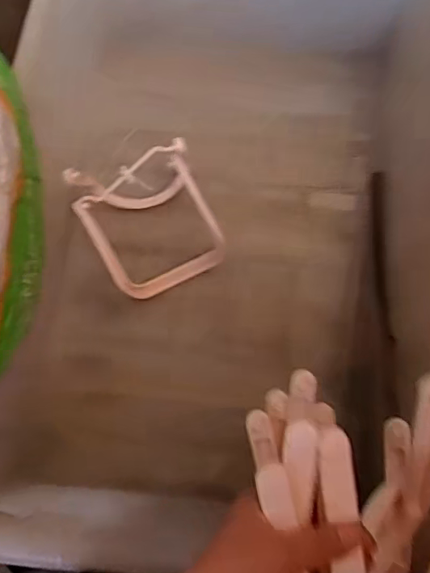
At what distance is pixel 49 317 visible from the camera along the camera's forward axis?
32.57 inches

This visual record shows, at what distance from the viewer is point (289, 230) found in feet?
2.886

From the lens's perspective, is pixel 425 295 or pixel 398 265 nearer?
pixel 425 295

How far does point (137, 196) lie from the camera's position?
862mm

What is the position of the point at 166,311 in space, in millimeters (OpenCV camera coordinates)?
(-81, 40, 893)

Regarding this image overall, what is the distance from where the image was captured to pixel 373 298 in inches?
31.00

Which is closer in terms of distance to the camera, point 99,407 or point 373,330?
point 373,330

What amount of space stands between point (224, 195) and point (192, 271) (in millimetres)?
172

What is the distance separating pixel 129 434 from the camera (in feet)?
2.884

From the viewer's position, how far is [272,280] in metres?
0.879

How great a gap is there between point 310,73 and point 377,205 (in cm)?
25.2

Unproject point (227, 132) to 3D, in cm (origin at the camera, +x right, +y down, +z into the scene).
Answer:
(2.3, -27.2, 92.8)

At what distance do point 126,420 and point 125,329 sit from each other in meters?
0.148

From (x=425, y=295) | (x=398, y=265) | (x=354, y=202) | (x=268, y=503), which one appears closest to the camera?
(x=268, y=503)

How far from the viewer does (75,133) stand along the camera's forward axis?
2.837ft

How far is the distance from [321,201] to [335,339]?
0.749ft

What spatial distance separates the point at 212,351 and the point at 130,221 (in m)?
0.259

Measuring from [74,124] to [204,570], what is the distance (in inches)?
28.44

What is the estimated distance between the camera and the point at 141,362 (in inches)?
34.97

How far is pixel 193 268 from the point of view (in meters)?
0.814

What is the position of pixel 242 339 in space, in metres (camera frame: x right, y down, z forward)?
(0.046, 0.087, 0.889)

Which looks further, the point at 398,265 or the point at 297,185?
the point at 297,185

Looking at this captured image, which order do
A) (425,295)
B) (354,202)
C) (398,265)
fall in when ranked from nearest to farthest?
1. (425,295)
2. (398,265)
3. (354,202)
